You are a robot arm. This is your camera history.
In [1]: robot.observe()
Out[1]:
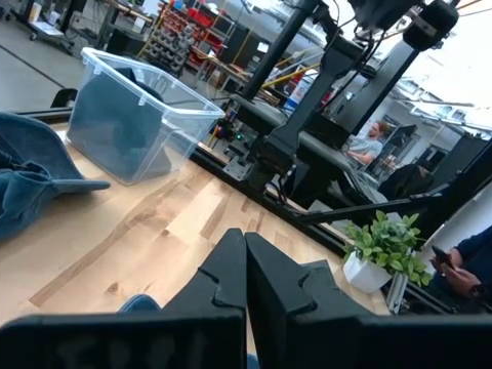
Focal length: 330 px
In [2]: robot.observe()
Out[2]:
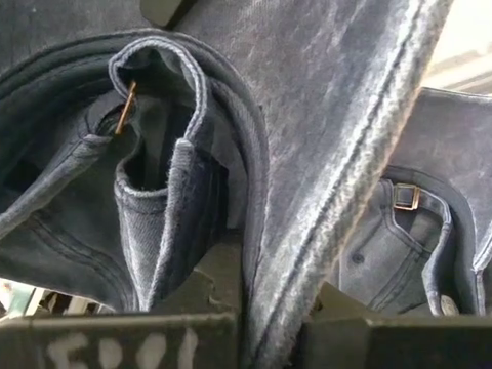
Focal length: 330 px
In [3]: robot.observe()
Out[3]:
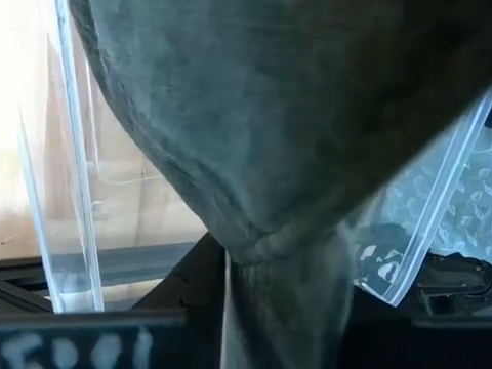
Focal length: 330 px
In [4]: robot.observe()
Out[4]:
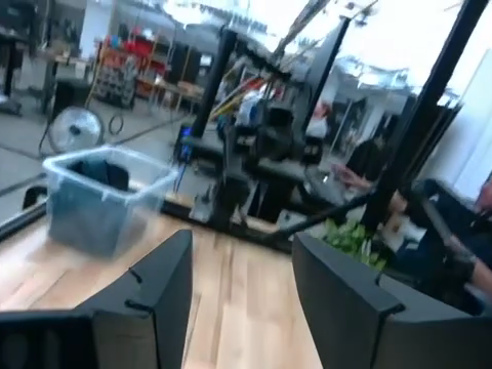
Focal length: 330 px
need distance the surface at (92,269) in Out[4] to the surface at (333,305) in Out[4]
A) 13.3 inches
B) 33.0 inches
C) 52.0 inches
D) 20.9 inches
D)
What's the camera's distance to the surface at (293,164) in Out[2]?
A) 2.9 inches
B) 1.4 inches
A)
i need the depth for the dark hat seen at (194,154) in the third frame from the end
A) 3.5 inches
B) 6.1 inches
A)
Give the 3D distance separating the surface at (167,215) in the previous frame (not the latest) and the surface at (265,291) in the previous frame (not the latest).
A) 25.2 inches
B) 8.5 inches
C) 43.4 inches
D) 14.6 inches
B)
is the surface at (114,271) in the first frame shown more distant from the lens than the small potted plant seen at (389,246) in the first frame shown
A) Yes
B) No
B)
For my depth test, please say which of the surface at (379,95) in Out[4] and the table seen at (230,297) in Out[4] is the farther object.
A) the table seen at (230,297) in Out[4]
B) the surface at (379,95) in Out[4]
B)
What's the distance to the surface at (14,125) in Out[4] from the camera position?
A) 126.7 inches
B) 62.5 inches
A)
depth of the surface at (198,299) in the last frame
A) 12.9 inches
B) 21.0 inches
B)
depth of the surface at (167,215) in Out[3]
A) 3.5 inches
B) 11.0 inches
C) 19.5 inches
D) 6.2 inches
B)
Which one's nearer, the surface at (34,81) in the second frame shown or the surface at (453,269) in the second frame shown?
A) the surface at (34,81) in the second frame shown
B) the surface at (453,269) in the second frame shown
A)
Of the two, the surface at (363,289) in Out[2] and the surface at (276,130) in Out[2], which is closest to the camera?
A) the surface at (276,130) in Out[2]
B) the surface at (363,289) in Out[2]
A)
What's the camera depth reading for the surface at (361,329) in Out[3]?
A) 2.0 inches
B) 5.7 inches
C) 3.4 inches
A)
